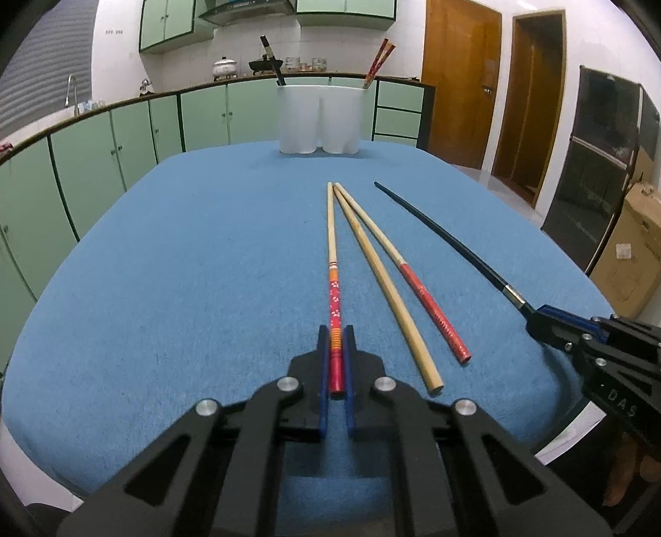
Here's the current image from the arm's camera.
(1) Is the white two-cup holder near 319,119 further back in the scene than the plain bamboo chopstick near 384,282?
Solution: yes
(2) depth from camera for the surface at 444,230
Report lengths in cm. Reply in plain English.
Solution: The surface at 444,230 is at a depth of 22 cm.
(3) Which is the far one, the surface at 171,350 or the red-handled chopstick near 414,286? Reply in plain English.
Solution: Of the two, the surface at 171,350 and the red-handled chopstick near 414,286, the farther is the red-handled chopstick near 414,286.
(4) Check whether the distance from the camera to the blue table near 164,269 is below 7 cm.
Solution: no
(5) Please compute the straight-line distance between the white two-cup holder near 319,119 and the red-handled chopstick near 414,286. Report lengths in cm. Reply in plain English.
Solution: The real-world distance between the white two-cup holder near 319,119 and the red-handled chopstick near 414,286 is approximately 35 cm.
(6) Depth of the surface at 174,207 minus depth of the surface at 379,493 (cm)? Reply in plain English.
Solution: Taking the surface at 379,493 as the reference, the surface at 174,207 is farther away by 18 cm.
